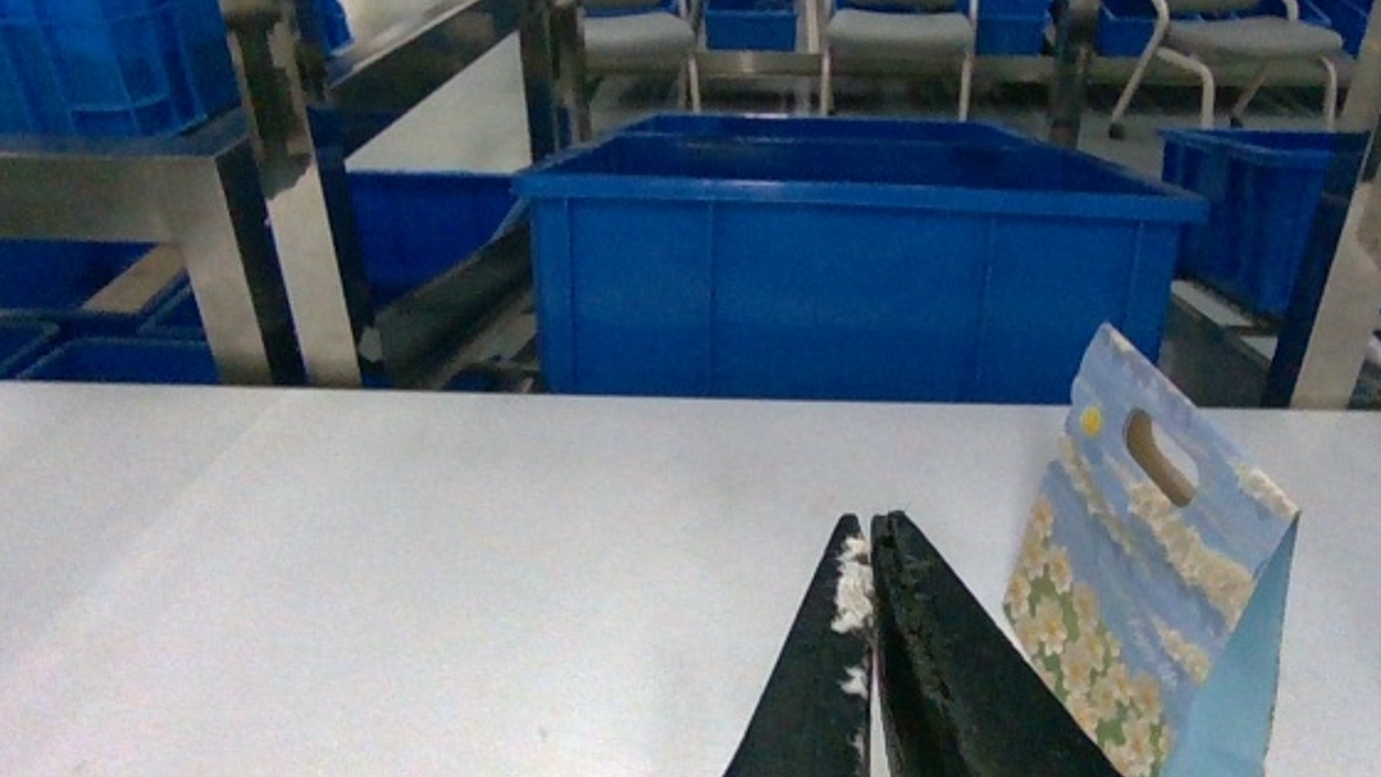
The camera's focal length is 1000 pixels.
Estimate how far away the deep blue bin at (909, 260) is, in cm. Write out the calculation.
Physical size ≈ 44.2 cm
Endpoints: (537, 253), (1173, 266)
Size in the image = sqrt((1173 - 537)^2 + (266 - 253)^2) = 636 px
Distance = focal length * physical size / size in the image = 1000 * 44.2 / 636 = 69.5 cm
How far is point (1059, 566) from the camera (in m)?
0.427
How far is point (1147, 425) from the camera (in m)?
0.389
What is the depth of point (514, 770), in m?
0.401
